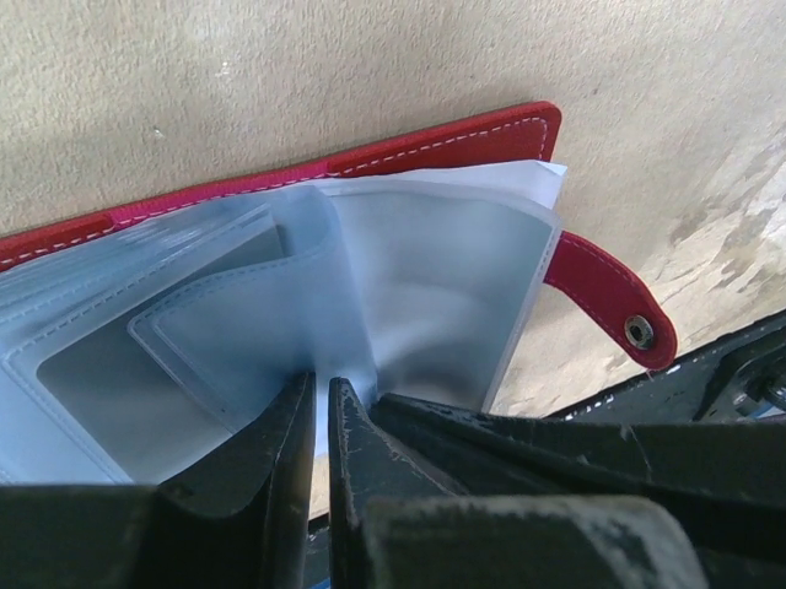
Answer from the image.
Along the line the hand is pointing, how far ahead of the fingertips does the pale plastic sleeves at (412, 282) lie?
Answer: Approximately 1.4cm.
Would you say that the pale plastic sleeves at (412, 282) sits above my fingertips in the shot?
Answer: Yes.
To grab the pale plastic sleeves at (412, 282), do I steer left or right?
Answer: Right.
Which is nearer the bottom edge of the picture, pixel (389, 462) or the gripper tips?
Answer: Pixel (389, 462).
